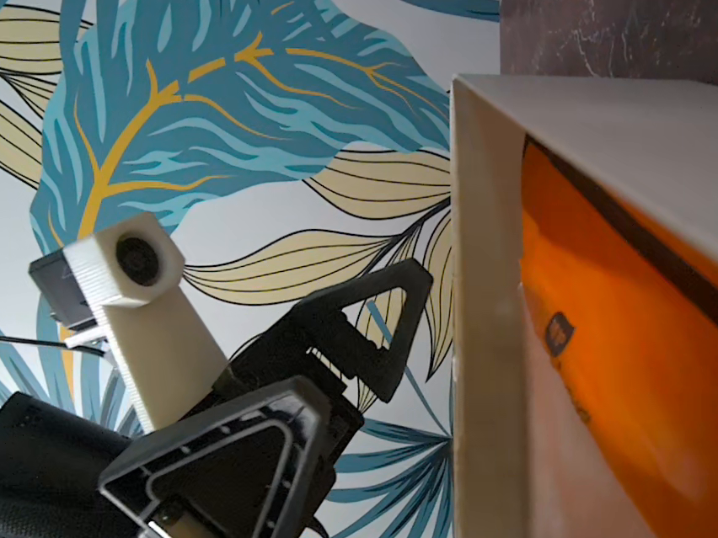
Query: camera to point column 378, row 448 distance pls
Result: 69.4 cm
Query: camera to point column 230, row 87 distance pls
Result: 60.6 cm
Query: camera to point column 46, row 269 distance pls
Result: 26.0 cm
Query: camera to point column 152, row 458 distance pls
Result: 19.8 cm
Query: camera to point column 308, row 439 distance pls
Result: 18.6 cm
